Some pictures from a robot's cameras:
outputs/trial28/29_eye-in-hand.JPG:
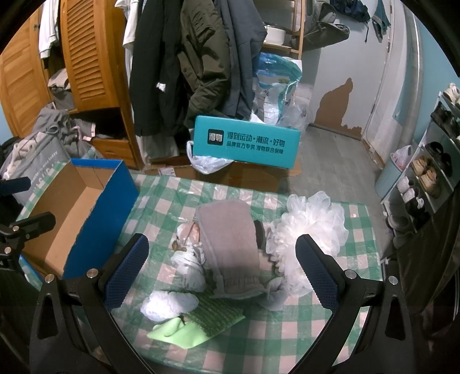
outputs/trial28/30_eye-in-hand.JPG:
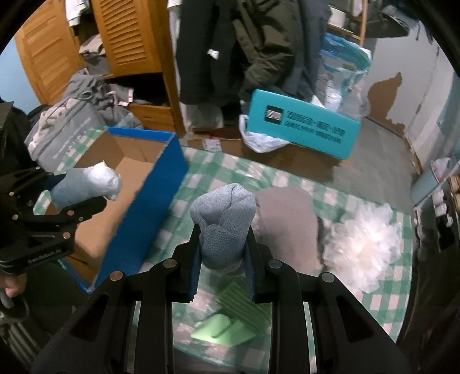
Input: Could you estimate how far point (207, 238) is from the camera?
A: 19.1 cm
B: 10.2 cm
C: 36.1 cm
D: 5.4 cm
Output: B: 10.2 cm
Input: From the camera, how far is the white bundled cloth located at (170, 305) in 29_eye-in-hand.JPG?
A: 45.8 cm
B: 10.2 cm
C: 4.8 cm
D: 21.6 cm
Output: D: 21.6 cm
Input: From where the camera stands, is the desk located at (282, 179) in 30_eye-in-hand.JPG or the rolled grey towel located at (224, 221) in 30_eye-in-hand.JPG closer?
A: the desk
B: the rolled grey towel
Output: B: the rolled grey towel
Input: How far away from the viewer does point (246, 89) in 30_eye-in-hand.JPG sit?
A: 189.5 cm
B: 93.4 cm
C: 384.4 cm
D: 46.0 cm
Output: D: 46.0 cm
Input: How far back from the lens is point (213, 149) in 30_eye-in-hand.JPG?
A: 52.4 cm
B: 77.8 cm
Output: B: 77.8 cm
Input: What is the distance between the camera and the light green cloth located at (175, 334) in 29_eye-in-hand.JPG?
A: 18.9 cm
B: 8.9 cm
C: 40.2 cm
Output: A: 18.9 cm
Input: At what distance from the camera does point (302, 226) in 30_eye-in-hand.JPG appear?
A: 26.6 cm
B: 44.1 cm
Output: A: 26.6 cm
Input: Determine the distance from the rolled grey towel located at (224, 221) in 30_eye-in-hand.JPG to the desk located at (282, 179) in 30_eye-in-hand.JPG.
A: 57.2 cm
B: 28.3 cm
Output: B: 28.3 cm
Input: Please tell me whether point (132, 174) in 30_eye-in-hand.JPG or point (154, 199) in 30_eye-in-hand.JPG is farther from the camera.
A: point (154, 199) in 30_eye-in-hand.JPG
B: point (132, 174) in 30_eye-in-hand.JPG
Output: B: point (132, 174) in 30_eye-in-hand.JPG
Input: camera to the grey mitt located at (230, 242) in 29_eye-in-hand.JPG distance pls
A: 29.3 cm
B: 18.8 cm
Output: A: 29.3 cm
